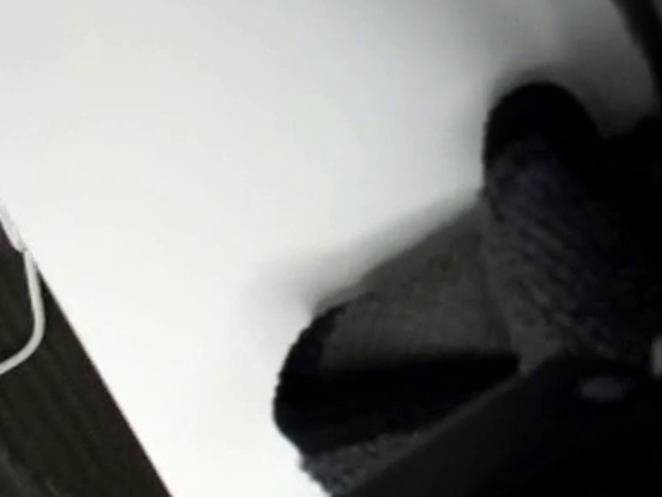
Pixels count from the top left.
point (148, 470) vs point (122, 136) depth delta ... 1088 mm
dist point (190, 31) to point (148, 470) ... 1137 mm
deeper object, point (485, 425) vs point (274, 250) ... Point (274, 250)
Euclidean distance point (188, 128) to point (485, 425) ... 101 mm
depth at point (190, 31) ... 195 mm
